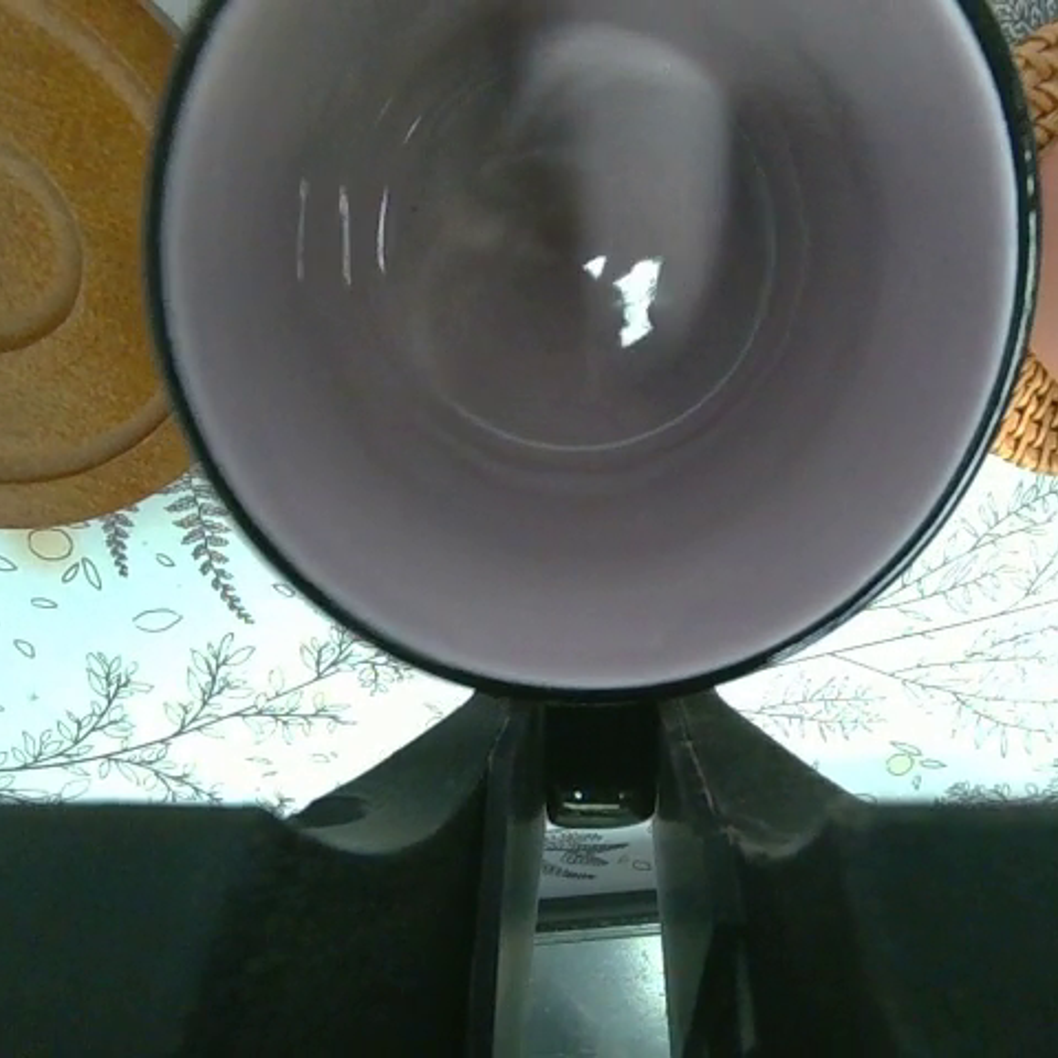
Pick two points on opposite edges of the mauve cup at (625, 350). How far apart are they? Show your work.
Physical size ≈ 8.5 cm
Opposite edges: (162, 350), (1021, 350)
Size in the image = 1021 - 162 = 859 px
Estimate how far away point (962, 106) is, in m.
0.083
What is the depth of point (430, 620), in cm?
9.4
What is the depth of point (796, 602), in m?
0.097
